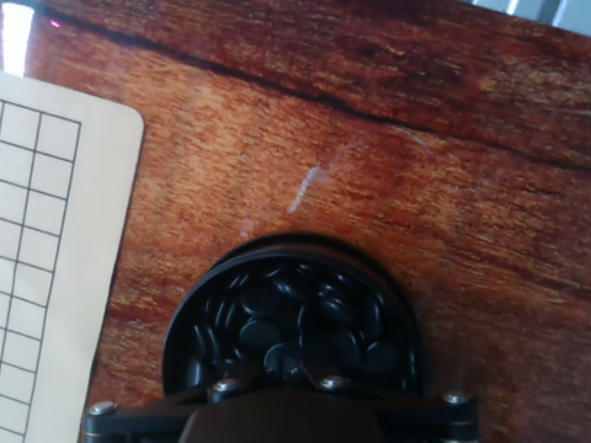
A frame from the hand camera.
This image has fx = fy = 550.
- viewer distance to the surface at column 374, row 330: 261 mm
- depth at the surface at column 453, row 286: 300 mm
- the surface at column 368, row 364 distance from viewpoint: 265 mm
